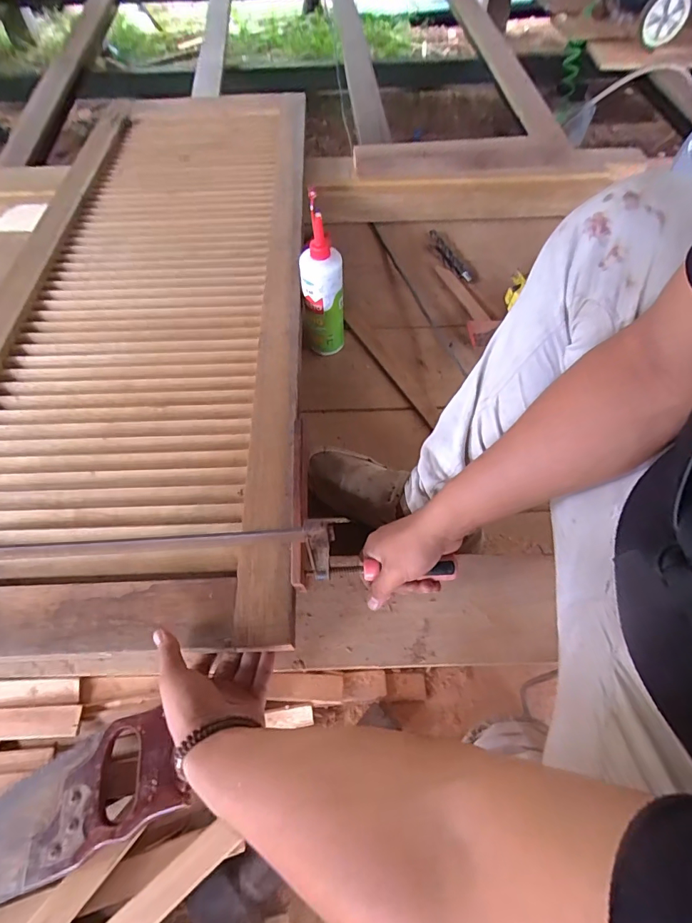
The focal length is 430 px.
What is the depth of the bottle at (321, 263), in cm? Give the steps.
Edges: (315, 191), (319, 355)
True span ≈ 28.1 cm
Span in the image = √((319 - 315)² + (355 - 191)²) = 164 px
Distance = focal length × true span / span in the image = 430 × 28.1 / 164 = 73.7 cm
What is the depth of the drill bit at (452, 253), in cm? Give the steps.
Edges: (430, 230), (472, 283)
True span ≈ 14.9 cm
Span in the image = √((472 - 430)² + (283 - 230)²) = 68 px
Distance = focal length × true span / span in the image = 430 × 14.9 / 68 = 94.2 cm
